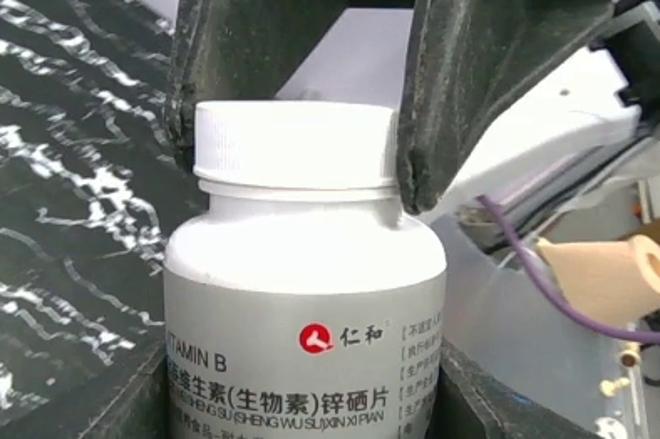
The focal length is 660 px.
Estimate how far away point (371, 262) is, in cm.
10.1
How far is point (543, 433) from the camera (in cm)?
8.8
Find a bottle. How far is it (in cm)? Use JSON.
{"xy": [302, 287], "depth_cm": 9.7}
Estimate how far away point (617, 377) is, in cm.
86.0
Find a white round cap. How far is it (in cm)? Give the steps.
Location: (265, 144)
Edges: (195, 145), (394, 145)
Size in the image = 394 - 195 = 199 px
Actual size ~ 3.2 cm
Distance = focal length * actual size / size in the image = 660 * 3.2 / 199 = 10.6 cm
